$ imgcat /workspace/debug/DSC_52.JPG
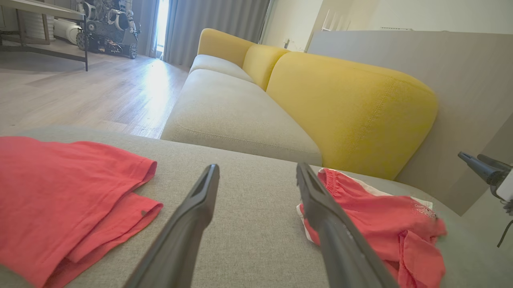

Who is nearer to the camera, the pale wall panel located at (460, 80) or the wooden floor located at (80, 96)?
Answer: The pale wall panel.
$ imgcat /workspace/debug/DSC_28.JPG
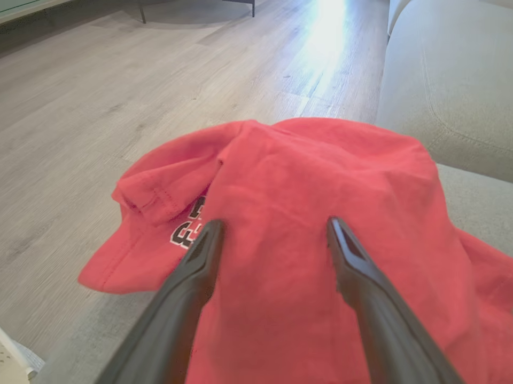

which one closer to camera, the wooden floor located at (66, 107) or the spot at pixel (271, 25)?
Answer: The wooden floor located at (66, 107).
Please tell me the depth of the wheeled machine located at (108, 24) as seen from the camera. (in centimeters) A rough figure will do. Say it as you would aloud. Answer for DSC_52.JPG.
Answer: Two hundred forty-four centimetres.
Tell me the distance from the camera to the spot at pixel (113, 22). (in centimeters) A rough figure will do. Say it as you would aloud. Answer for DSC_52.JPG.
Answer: Two hundred forty-seven centimetres.
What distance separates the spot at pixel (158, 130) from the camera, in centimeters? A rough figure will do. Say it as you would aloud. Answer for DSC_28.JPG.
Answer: Ninety-three centimetres.
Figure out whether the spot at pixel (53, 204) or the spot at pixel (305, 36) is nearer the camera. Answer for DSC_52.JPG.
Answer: The spot at pixel (53, 204).
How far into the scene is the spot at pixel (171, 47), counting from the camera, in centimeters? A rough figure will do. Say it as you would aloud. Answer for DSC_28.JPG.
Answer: One hundred forty-two centimetres.
